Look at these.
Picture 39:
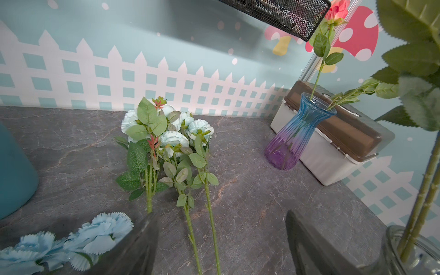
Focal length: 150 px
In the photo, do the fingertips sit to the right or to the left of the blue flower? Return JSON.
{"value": "right"}
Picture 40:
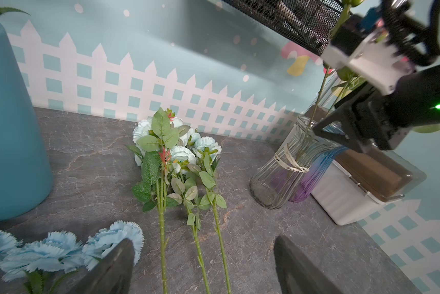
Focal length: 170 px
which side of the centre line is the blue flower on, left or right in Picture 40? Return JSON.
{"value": "left"}
